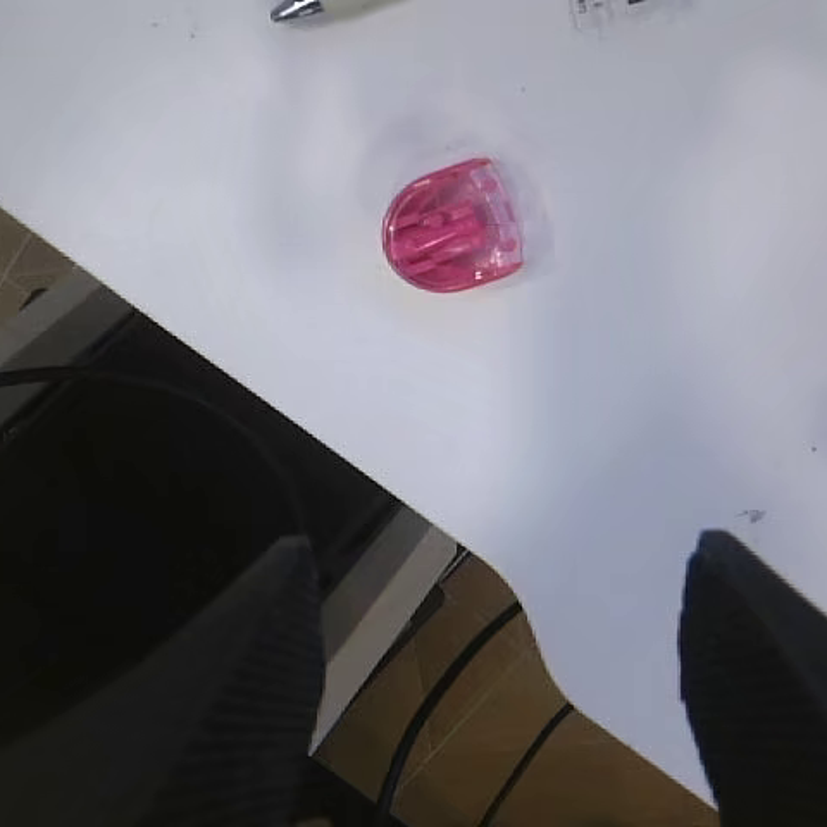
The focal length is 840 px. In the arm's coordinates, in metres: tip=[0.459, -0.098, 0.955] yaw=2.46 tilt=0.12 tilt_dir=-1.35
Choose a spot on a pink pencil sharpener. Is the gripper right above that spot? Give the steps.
Pink pencil sharpener: pixel (452, 228)
Going straight down, the gripper lands at: (531, 288)
Error right in the picture: about -0.023 m
Error up in the picture: about 0.022 m
Picture right, in the arm's axes = (cos(yaw), sin(yaw)) = (cos(2.46), sin(2.46)) = (-0.777, 0.630)
Picture up, in the arm's axes = (-sin(yaw), cos(yaw)) = (-0.630, -0.777)
Move = error right * picture right + error up * picture up = -0.023 * (-0.777, 0.630) + 0.022 * (-0.630, -0.777) = (0.004, -0.032) m
Goal = tip + move = (0.459, -0.098) + (0.004, -0.032) = (0.463, -0.130) m
Length of the move = sqrt(0.004^2 + (-0.032)^2) = 0.032 m
Lined up (within 0.02 m)? 0.032 >= 0.02, so no
